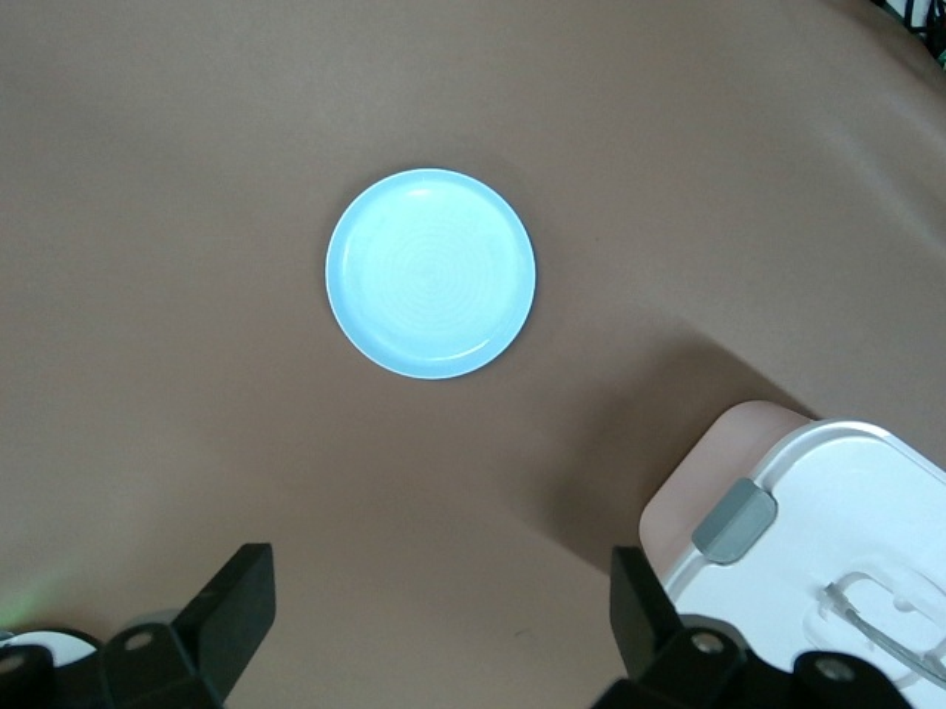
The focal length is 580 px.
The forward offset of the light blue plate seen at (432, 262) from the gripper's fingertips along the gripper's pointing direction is 36.6 cm.
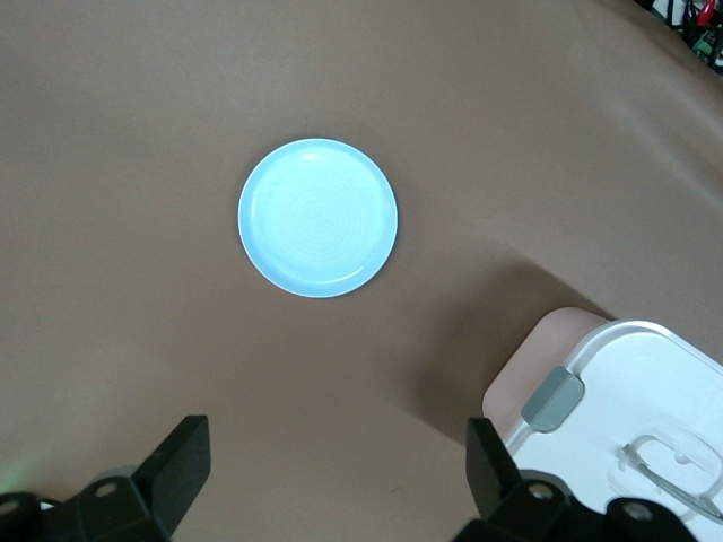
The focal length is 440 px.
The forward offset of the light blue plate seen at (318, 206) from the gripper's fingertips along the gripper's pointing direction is 36.8 cm.
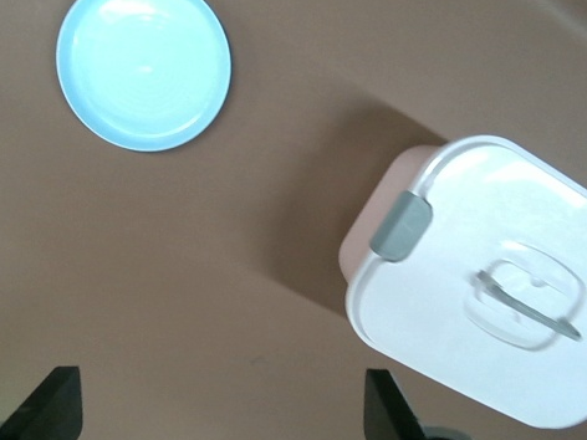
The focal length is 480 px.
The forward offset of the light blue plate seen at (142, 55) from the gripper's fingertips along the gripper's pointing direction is 38.4 cm.
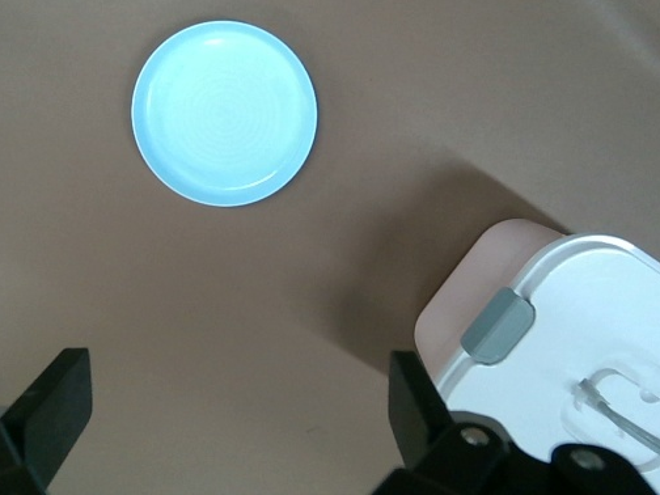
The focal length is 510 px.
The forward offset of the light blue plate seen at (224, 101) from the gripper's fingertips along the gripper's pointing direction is 36.7 cm.
